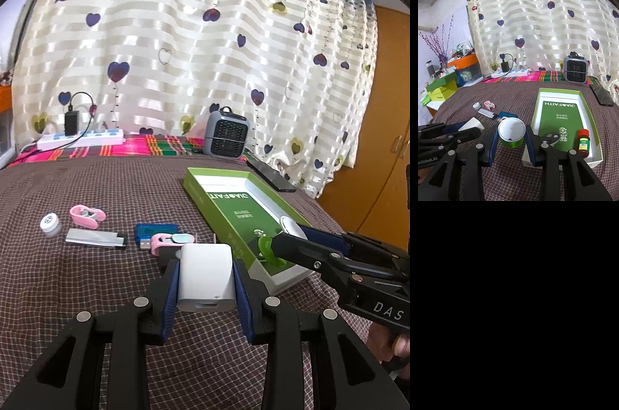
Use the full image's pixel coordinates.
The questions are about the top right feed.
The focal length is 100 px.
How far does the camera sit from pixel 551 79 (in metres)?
0.455

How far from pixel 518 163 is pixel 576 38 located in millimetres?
629

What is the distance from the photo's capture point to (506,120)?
11.6 cm

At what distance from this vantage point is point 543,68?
594 mm

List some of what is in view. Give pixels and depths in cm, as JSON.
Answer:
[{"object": "red-capped bottle", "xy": [583, 142], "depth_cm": 13.1}, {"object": "charger", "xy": [472, 124], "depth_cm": 13.8}, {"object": "green jar", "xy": [512, 139], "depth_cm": 10.2}, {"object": "box", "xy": [587, 108], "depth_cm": 20.4}]

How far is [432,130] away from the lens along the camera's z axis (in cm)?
10.7

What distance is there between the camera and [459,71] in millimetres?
608

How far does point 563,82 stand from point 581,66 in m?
0.123

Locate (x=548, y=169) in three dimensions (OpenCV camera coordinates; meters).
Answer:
(0.021, 0.046, 0.049)

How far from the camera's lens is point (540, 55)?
0.540 meters

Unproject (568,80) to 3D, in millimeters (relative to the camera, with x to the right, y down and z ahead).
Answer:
(233, -92, 394)

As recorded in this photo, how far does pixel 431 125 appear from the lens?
12.0cm

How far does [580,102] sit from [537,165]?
0.897 feet

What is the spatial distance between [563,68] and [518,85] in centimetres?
32.3

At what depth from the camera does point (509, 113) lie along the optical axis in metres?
0.265

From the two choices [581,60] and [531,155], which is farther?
[581,60]

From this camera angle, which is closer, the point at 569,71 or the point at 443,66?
the point at 569,71

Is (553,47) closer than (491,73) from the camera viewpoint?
Yes
